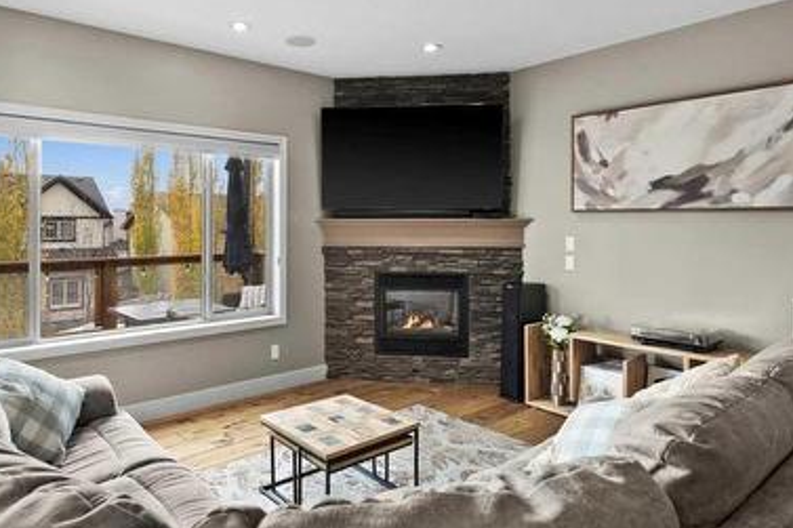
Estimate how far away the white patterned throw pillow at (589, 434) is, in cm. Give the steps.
Edge pixels: (551, 461), (628, 401)
Real span ≈ 30.4 cm
Apparent span = √((628 − 551)² + (461 − 401)²) = 98 px
Focal length ≈ 510 px
Depth = focal length × real span ÷ apparent span = 510 × 30.4 ÷ 98 = 158.2 cm
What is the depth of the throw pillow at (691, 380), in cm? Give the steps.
Edge pixels: (631, 401), (740, 357)
Real span ≈ 41.1 cm
Apparent span = √((740 − 631)² + (401 − 357)²) = 118 px
Depth = focal length × real span ÷ apparent span = 510 × 41.1 ÷ 118 = 177.6 cm
